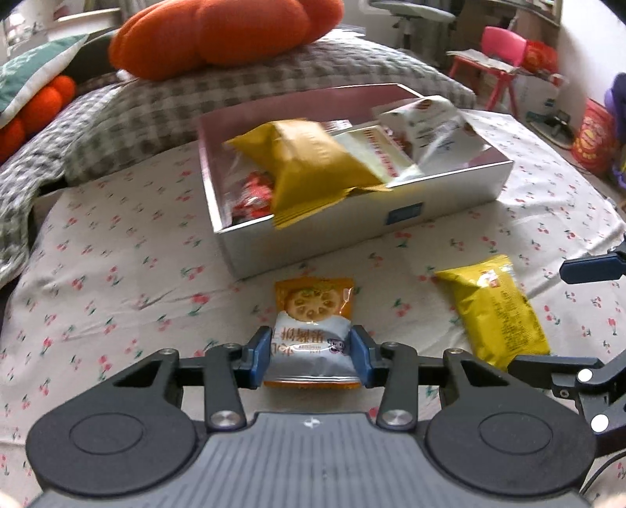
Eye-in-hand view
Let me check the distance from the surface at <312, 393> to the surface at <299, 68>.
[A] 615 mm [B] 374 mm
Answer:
[B] 374 mm
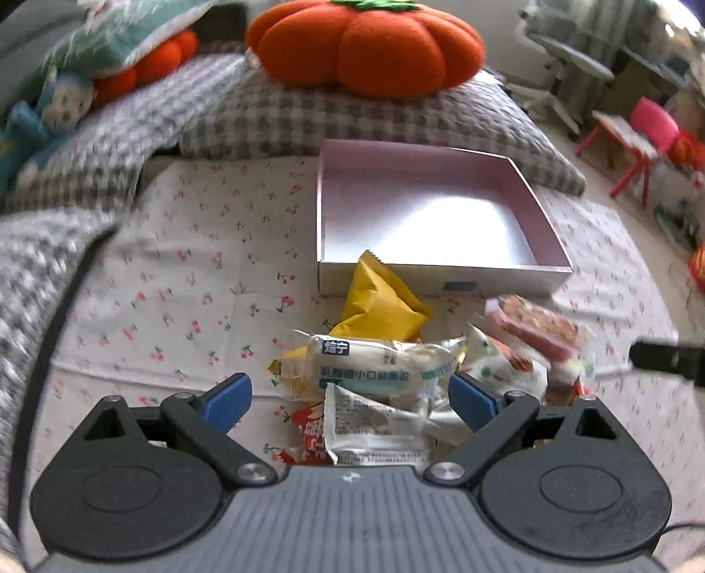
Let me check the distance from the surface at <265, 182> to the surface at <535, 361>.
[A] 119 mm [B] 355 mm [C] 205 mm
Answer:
[B] 355 mm
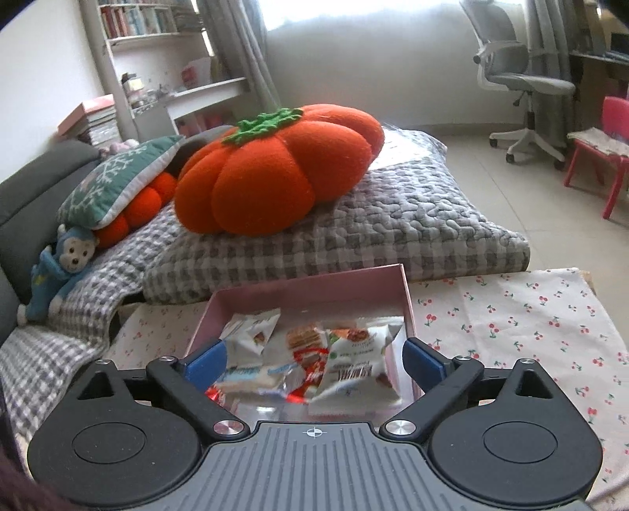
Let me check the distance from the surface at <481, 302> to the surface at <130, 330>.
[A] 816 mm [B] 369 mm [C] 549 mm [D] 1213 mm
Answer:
[C] 549 mm
